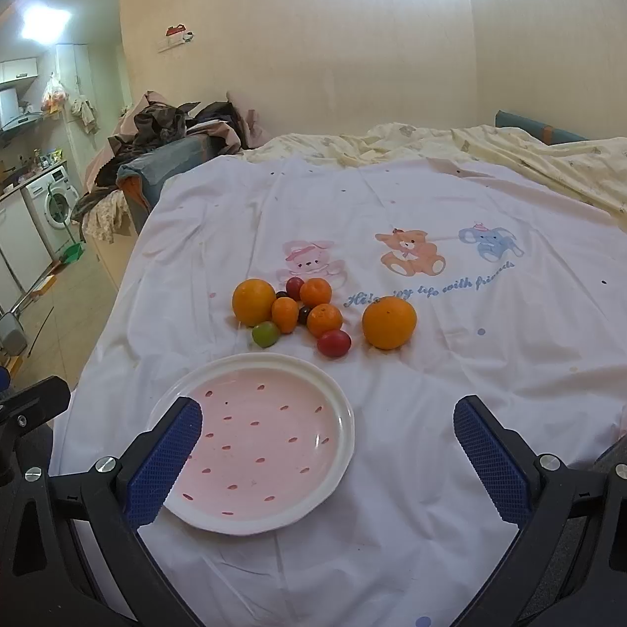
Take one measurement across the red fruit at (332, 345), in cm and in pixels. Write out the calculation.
Actual size ≈ 3.9 cm
Endpoints: (319, 352), (350, 337)
Size in the image = √((350 − 319)² + (352 − 337)²) = 34 px
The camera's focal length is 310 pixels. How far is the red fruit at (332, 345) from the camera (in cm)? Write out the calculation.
Depth = focal length × actual size / size in the image = 310 × 3.9 / 34 = 35.6 cm
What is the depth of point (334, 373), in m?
0.33
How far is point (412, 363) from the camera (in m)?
0.33
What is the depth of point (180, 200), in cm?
60.8
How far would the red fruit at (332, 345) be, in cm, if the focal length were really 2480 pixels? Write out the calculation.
Depth = focal length × actual size / size in the image = 2480 × 3.9 / 34 = 284.5 cm
